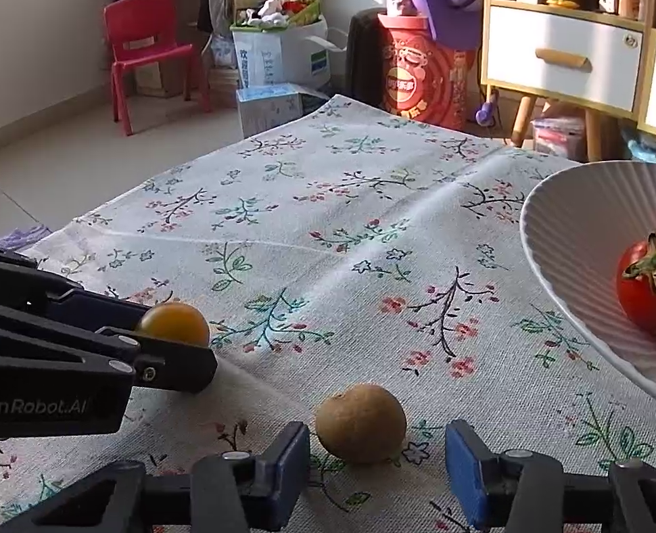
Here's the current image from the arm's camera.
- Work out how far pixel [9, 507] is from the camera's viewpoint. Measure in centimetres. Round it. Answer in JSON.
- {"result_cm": 14}
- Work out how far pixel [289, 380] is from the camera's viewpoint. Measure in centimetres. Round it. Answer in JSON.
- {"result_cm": 19}
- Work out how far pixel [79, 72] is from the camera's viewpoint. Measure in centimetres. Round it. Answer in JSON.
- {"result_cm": 201}
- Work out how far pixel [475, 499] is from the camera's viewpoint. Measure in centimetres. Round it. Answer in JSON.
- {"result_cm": 9}
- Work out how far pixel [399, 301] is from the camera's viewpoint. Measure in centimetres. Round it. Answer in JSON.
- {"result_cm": 22}
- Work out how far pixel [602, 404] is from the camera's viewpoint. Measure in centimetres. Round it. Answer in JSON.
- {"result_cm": 15}
